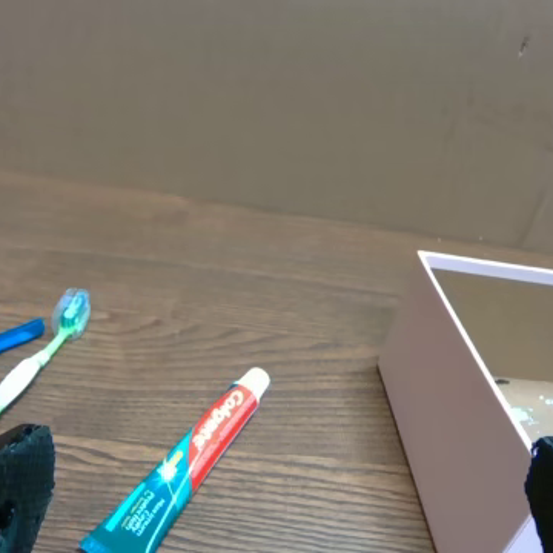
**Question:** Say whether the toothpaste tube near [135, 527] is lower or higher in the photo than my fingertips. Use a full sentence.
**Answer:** In the photo, the toothpaste tube near [135, 527] appears lower than the fingertips.

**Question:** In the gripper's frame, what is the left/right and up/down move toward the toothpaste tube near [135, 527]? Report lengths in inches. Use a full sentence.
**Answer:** Aligning the claw with the toothpaste tube near [135, 527] in gripper coordinates takes 2.9 in to the left and 5.5 in down.

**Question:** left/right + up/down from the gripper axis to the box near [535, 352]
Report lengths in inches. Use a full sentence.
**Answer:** To center the box near [535, 352] on the tool axis, the gripper moves 7.6 in to the right and 6.0 in down.

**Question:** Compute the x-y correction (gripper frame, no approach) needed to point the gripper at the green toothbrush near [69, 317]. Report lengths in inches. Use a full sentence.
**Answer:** The sideways and vertical offset from the gripper's axis to the green toothbrush near [69, 317] is 6.0 in to the left and 4.1 in down.

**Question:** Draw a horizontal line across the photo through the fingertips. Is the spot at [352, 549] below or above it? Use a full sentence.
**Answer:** In the photo, the spot at [352, 549] is below the fingertips.

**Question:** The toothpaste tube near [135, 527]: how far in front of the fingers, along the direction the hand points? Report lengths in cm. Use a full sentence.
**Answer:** The approach depth from the fingertips to the toothpaste tube near [135, 527] is about 9.0 cm.

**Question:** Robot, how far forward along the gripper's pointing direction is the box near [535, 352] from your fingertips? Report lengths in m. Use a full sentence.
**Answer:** For the fingertips to be even with the box near [535, 352], the arm must advance 0.256 m.

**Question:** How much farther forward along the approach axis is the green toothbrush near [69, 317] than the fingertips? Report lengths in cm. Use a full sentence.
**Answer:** The approach-axis offset between the TCP and the green toothbrush near [69, 317] is 22.9 cm.

